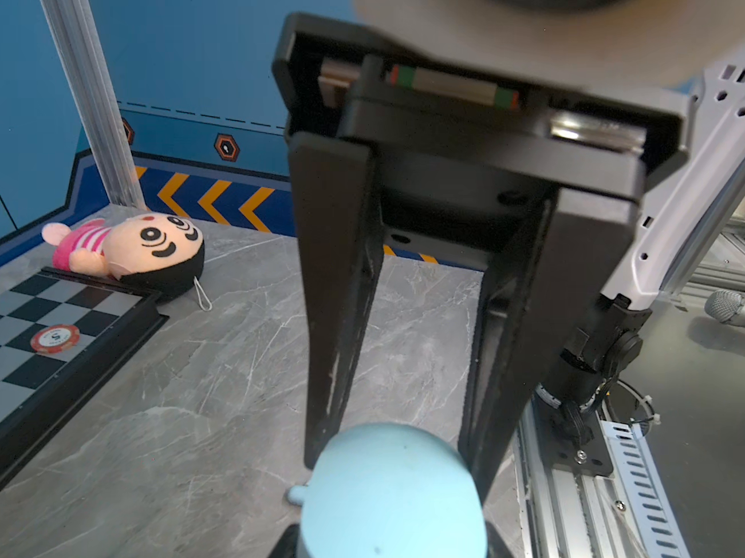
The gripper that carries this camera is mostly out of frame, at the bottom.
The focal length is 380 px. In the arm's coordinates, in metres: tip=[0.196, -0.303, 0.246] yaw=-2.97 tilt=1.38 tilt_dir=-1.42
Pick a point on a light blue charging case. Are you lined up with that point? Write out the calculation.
Light blue charging case: pixel (393, 535)
Spot straight below the gripper: (386, 546)
Gap right in the image ≈ 0.000 m
Gap up in the image ≈ -0.007 m, ignoring height (the point only appears above the landing spot because of the viewpoint)
Image right, in the arm's axes = (cos(yaw), sin(yaw)) = (cos(-2.97), sin(-2.97)) = (-0.985, -0.171)
Image up, in the arm's axes = (-sin(yaw), cos(yaw)) = (0.171, -0.985)
Move = gap right × image right + gap up × image up = 0.000 × (-0.985, -0.171) + (-0.007) × (0.171, -0.985) = (-0.001, 0.007) m
Target = tip + move = (0.196, -0.303) + (-0.001, 0.007) = (0.195, -0.296) m
Distance to move = √((-0.001)² + 0.007²) = 0.007 m
Lined up (within 0.02 m)? 0.007 < 0.02, so yes
